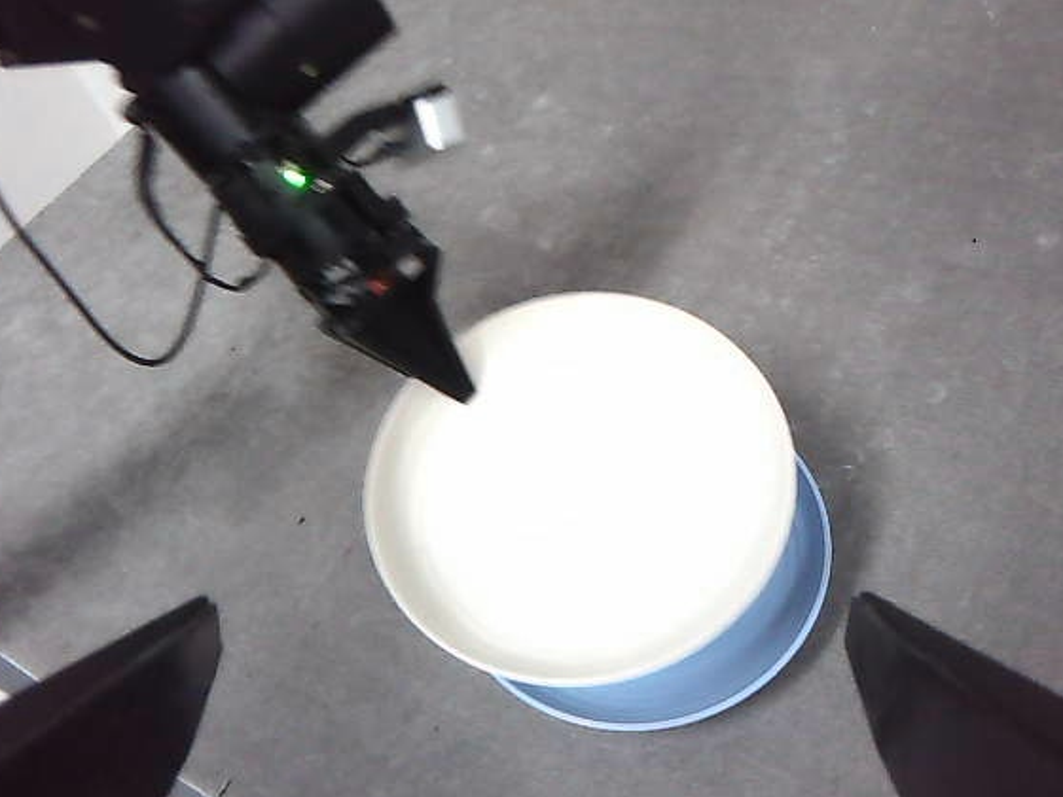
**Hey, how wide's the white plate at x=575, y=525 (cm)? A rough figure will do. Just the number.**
18

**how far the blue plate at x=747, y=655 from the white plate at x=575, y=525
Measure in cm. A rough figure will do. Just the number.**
10

